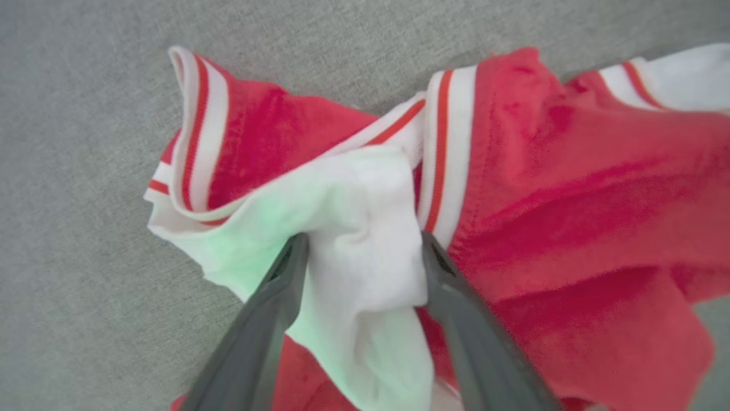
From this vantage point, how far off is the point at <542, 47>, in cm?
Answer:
11.0 cm
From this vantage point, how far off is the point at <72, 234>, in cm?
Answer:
15.3 cm
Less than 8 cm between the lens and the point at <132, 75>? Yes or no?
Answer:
No
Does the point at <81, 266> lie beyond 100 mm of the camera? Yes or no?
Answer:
Yes
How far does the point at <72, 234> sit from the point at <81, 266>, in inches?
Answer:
0.8 in
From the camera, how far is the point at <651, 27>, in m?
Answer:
0.104 m
